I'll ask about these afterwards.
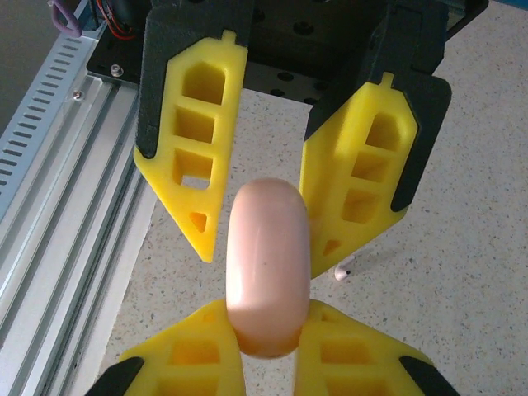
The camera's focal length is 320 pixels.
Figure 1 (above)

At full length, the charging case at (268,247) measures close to 4.3 cm.
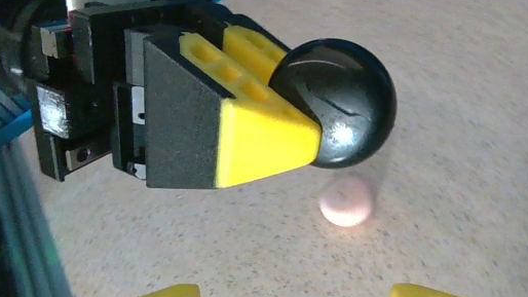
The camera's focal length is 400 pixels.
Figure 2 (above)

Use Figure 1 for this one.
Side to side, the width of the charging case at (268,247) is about 2.0 cm.
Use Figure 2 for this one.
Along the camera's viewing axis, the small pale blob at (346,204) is 34.5 cm out.
